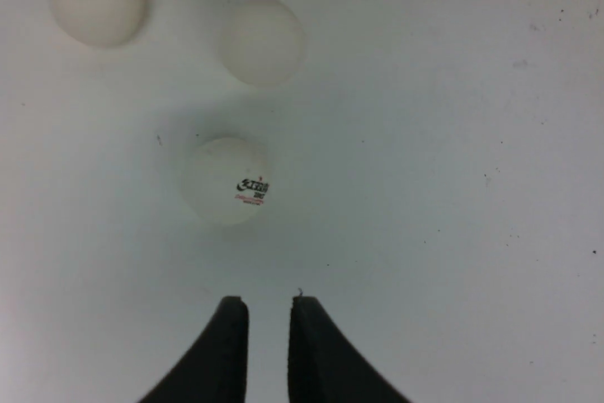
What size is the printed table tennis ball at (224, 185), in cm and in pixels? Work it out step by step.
True size ~ 4.6 cm
Opposite edges: (213, 222), (238, 139)
Size in the image = sqrt((238 - 213)**2 + (222 - 139)**2) = 87 px
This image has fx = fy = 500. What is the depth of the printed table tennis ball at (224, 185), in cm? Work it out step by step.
Distance from the camera = focal length * true size / size in the image = 500 * 4.6 / 87 = 26.4 cm
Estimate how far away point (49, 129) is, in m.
0.233
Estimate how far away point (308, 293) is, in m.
0.268
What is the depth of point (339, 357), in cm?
8.7
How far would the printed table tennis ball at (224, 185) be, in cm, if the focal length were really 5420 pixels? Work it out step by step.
Distance from the camera = focal length * true size / size in the image = 5420 * 4.6 / 87 = 286.6 cm
